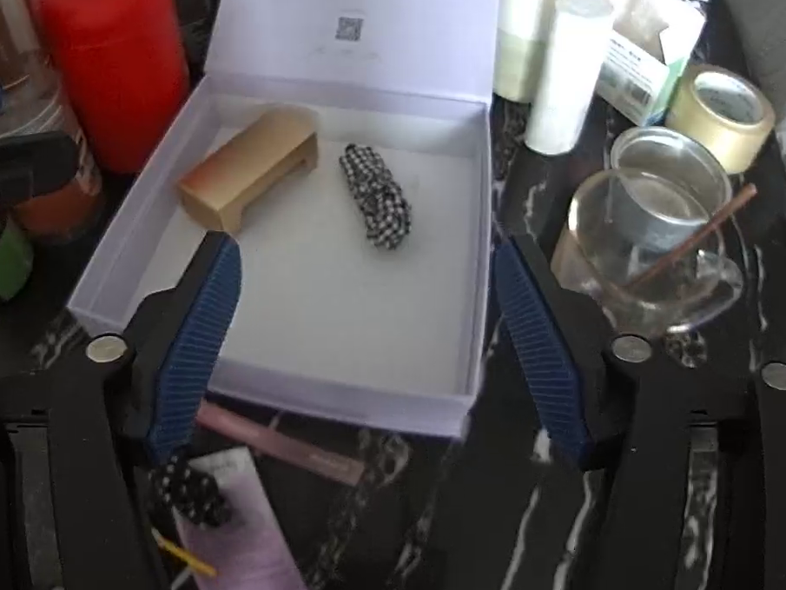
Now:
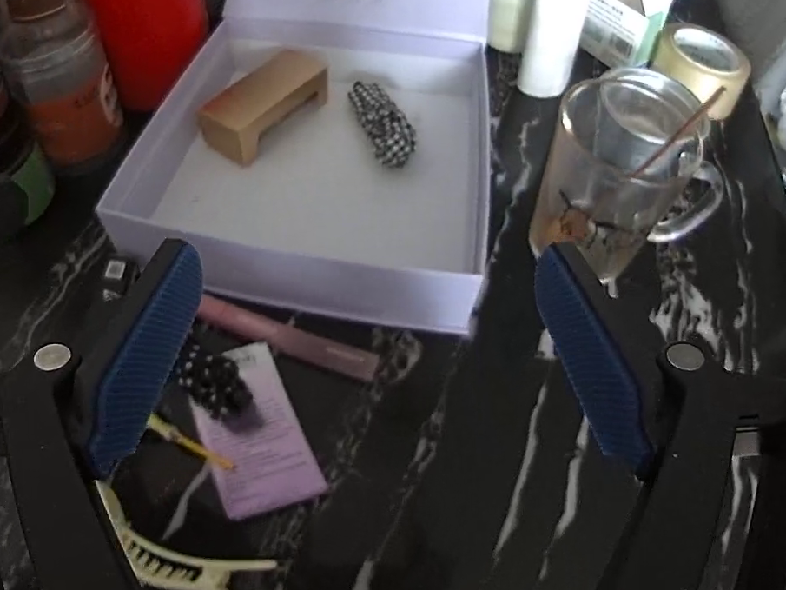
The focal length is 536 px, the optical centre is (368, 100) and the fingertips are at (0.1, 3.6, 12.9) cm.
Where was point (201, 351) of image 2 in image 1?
[179, 462]
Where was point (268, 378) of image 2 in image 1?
[250, 485]
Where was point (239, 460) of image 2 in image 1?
[220, 567]
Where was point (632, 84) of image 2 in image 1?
[650, 146]
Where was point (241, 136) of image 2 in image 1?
[221, 215]
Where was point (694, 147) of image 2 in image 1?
[715, 244]
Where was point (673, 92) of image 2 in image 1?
[693, 155]
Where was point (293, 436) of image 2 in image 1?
[274, 545]
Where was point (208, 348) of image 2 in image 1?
[192, 449]
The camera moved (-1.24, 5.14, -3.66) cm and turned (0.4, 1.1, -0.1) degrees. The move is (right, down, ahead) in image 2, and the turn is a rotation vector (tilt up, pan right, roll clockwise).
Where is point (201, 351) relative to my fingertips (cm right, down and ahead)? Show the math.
In image 1: (179, 462)
Lens distortion: too large to triangulate
Estimated depth ~ 26.6 cm
Right of the camera ~ -9.4 cm
Down from the camera ~ 14.0 cm
From the fingertips = (right, down, depth) - fingertips = (-9.4, 14.0, 26.6) - (0.1, 3.6, 12.9) = (-9.5, 10.4, 13.7) cm
Between the fingers? no
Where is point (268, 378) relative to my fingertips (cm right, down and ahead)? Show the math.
In image 1: (250, 485)
Lens distortion: too large to triangulate
Estimated depth ~ 24.7 cm
Right of the camera ~ -5.2 cm
Down from the camera ~ 14.3 cm
From the fingertips = (right, down, depth) - fingertips = (-5.2, 14.3, 24.7) - (0.1, 3.6, 12.9) = (-5.3, 10.7, 11.8) cm
Between the fingers? no
